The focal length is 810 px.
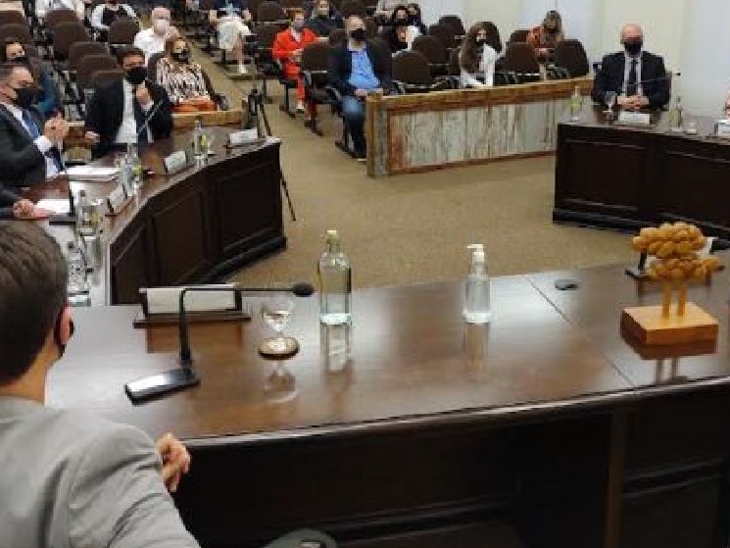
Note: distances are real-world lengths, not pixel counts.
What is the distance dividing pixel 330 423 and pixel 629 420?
100 centimetres

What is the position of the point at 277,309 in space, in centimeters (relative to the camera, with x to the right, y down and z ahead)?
(-24, 10, 232)

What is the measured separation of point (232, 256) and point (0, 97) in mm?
1514

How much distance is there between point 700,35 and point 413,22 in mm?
4018

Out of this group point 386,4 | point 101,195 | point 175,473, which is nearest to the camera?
point 175,473

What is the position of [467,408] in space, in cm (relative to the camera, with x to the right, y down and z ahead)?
(24, 31, 190)

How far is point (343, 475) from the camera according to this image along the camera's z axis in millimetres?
2440

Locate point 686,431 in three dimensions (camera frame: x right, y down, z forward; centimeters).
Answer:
(104, 51, 260)

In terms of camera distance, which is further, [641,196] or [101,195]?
[641,196]

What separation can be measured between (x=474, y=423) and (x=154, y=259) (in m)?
2.56

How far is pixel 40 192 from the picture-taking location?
3798mm

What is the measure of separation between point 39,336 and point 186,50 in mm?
5021

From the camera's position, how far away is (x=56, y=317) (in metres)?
1.19

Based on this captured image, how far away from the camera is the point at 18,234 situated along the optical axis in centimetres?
118

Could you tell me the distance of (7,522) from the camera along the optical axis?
1070mm

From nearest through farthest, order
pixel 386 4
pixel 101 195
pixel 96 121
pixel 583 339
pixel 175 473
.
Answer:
1. pixel 175 473
2. pixel 583 339
3. pixel 101 195
4. pixel 96 121
5. pixel 386 4

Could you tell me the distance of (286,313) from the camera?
220 cm

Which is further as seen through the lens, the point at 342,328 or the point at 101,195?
the point at 101,195

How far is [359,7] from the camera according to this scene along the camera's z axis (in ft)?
35.2

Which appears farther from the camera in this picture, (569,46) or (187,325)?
(569,46)

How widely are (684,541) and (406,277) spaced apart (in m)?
2.41

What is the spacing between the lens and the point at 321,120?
8615 millimetres

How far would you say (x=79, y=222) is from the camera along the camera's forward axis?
127 inches
